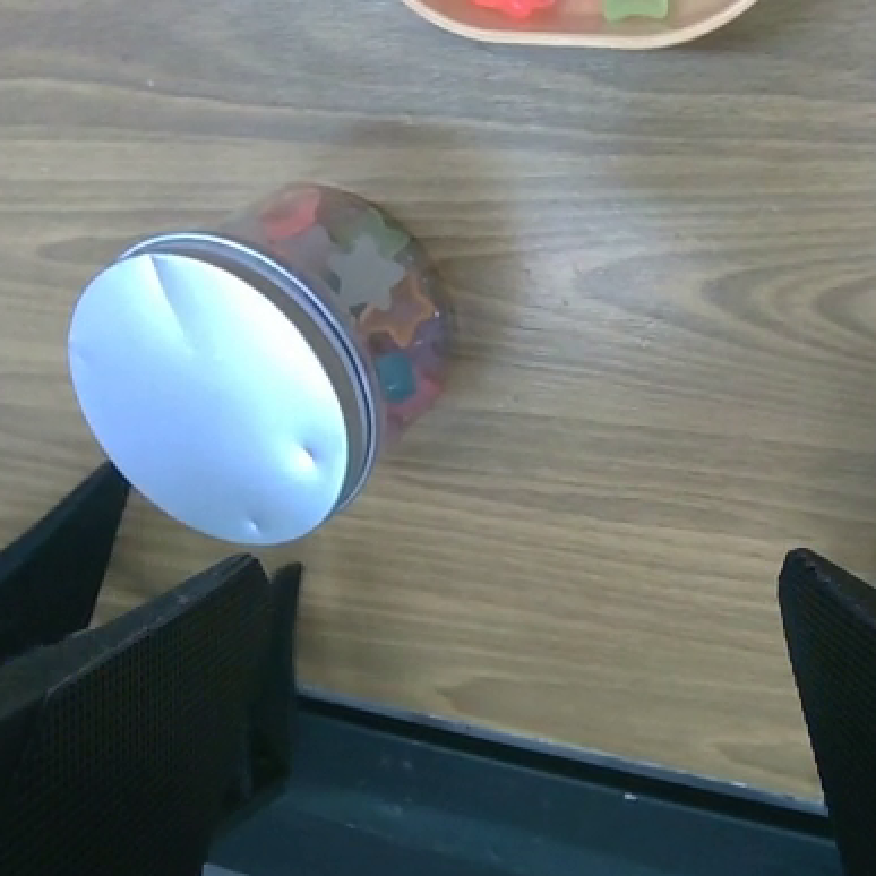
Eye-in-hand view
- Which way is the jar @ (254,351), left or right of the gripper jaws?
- left
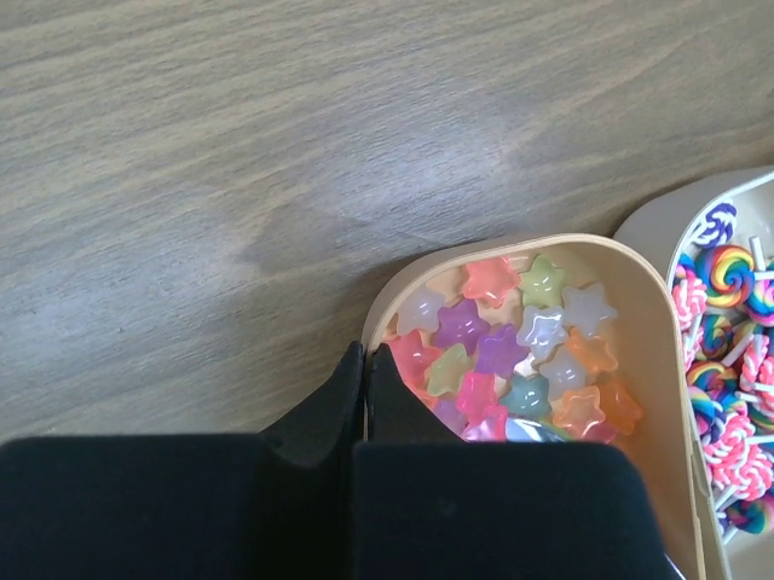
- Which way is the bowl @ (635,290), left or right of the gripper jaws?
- right
